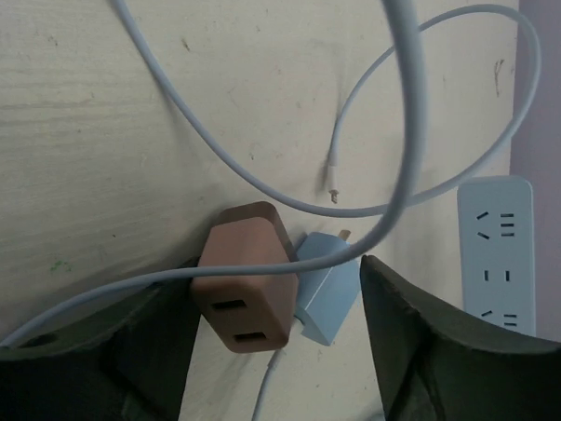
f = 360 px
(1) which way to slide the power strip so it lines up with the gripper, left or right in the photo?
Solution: left
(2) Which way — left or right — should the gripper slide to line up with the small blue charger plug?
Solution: right
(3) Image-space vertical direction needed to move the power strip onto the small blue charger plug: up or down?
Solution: down
